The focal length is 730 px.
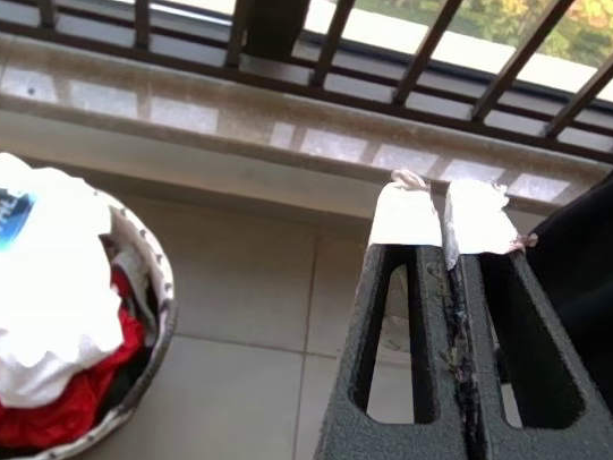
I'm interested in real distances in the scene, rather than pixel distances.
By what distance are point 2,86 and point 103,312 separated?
0.430 metres

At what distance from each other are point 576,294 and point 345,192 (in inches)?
25.81

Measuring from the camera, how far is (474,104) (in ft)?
3.571

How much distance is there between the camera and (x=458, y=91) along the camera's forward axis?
1.091 metres

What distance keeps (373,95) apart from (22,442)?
639 millimetres

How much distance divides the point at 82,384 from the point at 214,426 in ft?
1.335

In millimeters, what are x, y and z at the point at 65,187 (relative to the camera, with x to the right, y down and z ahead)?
(-286, -51, 910)

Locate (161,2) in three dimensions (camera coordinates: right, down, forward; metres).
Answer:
(-0.199, -0.318, 1.048)

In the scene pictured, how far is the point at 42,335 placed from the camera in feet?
2.597

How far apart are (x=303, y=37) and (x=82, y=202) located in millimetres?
390

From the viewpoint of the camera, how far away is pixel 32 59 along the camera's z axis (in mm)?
1085

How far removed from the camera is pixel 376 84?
107.5cm

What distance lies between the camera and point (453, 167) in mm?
1129

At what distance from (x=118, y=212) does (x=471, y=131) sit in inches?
20.87

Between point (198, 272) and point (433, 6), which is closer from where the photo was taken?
point (433, 6)

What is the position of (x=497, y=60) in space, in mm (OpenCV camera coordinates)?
(280, -246, 1041)

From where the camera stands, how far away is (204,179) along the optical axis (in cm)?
124.0

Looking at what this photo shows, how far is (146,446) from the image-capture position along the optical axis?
3.839 ft

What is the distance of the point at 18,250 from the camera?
84.3 centimetres
